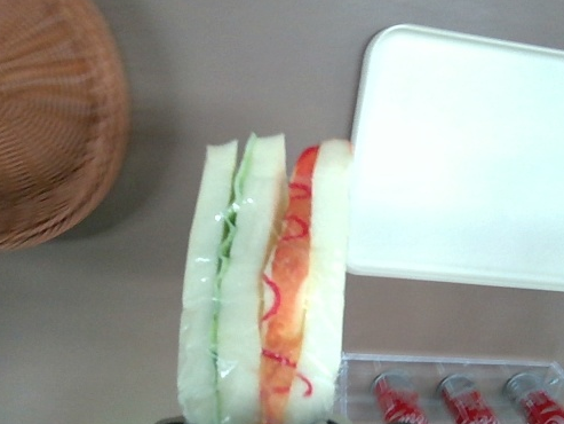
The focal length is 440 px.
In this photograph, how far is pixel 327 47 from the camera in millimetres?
443

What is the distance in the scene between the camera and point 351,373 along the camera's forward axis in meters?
0.572

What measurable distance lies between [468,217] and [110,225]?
0.403 m

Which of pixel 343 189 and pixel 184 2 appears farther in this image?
pixel 184 2

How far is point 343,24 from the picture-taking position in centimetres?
43.6

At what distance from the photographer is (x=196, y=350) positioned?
112 mm

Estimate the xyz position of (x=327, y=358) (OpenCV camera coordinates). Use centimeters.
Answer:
(1.2, 3.7, 10.9)

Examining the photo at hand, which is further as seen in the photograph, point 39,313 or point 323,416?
point 39,313

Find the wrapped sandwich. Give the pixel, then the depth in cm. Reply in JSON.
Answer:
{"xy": [265, 304], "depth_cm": 11.3}

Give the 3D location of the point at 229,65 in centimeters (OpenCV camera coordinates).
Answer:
(-5.0, -14.2, 44.8)

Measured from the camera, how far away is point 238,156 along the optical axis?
0.484m

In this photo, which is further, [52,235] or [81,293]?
[81,293]

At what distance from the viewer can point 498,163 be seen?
477mm

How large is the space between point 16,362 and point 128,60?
39.4 cm

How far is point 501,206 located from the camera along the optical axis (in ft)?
1.618

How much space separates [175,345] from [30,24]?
368mm

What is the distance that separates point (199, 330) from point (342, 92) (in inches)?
15.10

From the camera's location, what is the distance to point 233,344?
0.110 m

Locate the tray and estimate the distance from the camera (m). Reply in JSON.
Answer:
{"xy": [523, 155], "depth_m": 0.474}
